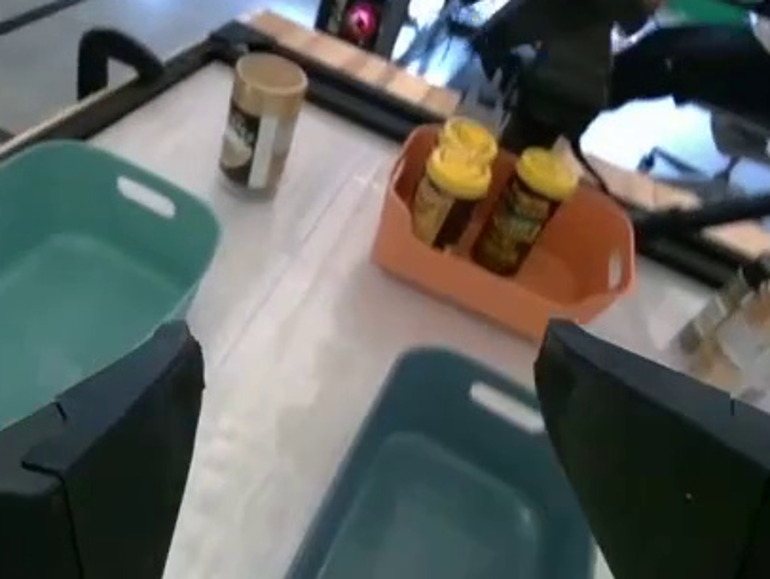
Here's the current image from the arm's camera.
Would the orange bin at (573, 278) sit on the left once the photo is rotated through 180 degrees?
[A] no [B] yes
B
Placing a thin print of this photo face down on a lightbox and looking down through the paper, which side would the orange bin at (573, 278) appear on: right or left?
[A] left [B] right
A
